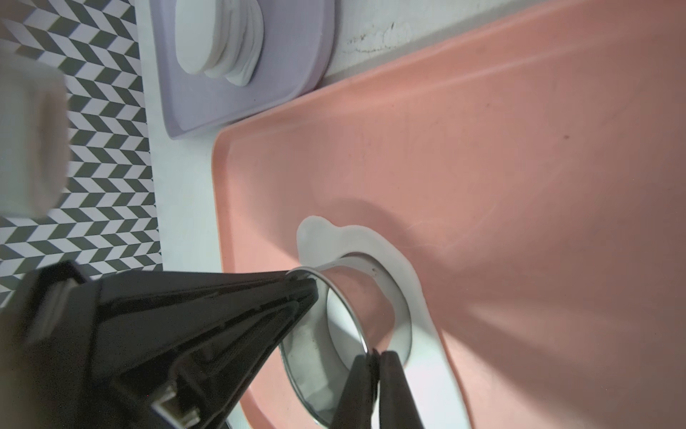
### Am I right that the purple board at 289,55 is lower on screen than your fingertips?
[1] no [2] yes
[1] no

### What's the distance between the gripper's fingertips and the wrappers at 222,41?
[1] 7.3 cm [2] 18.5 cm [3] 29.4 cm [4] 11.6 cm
[2] 18.5 cm

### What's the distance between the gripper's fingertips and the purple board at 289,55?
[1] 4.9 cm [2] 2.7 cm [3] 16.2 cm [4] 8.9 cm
[3] 16.2 cm

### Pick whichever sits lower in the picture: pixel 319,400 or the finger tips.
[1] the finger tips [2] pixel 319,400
[2] pixel 319,400

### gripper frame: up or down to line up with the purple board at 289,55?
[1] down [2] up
[2] up

